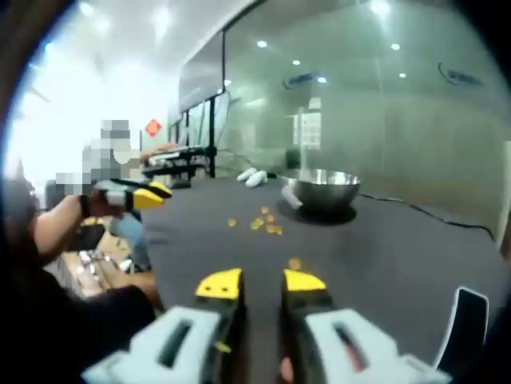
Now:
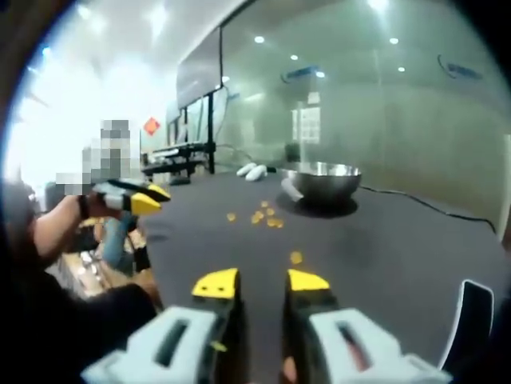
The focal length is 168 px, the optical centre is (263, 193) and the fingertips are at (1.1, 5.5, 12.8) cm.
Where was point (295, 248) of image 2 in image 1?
[294, 255]
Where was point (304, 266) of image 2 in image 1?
[302, 270]
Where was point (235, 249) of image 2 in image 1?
[236, 253]
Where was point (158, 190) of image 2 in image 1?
[160, 187]
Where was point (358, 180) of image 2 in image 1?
[357, 189]
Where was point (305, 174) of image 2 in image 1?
[305, 183]
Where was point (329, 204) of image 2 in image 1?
[328, 212]
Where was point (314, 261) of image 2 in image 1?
[312, 266]
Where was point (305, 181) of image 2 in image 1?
[304, 189]
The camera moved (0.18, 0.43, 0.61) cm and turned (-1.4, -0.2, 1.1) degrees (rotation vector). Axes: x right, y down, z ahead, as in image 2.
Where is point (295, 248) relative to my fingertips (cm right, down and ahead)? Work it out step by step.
Match in image 1: (294, 255)
Lens distortion: small
With the camera's turn undone = (294, 255) rotated by (1.4, 0.2, -1.1) degrees = (295, 250)
Disparity in y = 250 - 248 = 2 px, too small to triangulate
Depth ≈ 22.7 cm
Right of the camera ≈ 4.6 cm
Down from the camera ≈ 7.8 cm
From the fingertips = (right, down, depth) - fingertips = (4.6, 7.8, 22.7) - (1.1, 5.5, 12.8) = (3.5, 2.3, 9.9) cm
Between the fingers? no
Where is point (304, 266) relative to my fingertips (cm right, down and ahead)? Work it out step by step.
Match in image 1: (302, 270)
Lens distortion: small
With the camera's turn undone = (302, 270) rotated by (1.4, 0.2, -1.1) degrees = (304, 264)
Disparity in y = 264 - 266 = -2 px, too small to triangulate
Depth ≈ 18.8 cm
Right of the camera ≈ 5.1 cm
Down from the camera ≈ 9.0 cm
From the fingertips = (right, down, depth) - fingertips = (5.1, 9.0, 18.8) - (1.1, 5.5, 12.8) = (4.0, 3.5, 6.0) cm
Between the fingers? no
